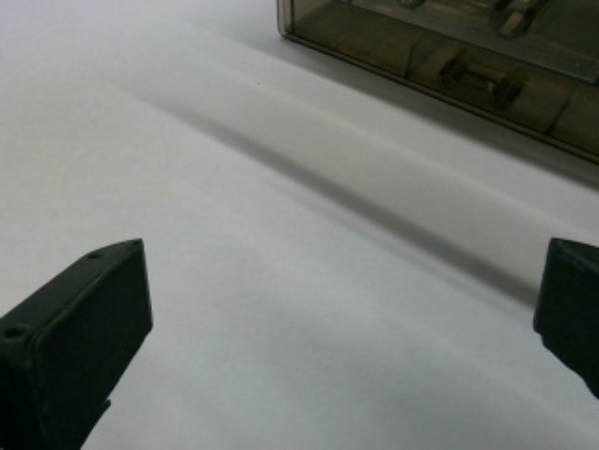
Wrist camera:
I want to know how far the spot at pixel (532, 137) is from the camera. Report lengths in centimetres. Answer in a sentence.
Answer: Seen from the camera, the spot at pixel (532, 137) lies at a depth of 18.4 centimetres.
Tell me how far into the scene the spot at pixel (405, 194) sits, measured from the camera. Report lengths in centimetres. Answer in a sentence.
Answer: The estimated depth of the spot at pixel (405, 194) from the camera is 16.6 centimetres.
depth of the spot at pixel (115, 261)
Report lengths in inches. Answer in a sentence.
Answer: The spot at pixel (115, 261) has a depth from the camera of 3.1 inches.
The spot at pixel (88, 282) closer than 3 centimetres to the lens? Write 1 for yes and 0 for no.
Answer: 0
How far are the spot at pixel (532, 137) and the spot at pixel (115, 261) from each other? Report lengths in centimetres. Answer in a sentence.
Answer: The segment joining the spot at pixel (532, 137) and the spot at pixel (115, 261) has a length of 18.4 centimetres.
